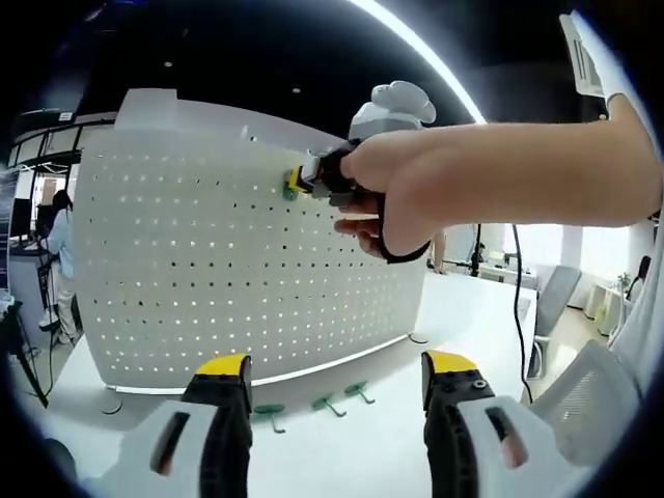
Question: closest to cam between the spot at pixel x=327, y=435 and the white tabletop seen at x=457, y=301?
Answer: spot at pixel x=327, y=435

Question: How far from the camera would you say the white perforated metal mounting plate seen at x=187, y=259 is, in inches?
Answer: 8.9

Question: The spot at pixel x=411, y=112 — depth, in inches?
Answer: 6.0

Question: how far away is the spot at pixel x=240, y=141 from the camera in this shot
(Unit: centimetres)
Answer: 24.0

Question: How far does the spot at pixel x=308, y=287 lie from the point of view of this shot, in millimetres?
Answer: 339

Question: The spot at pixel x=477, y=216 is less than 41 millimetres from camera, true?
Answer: No.

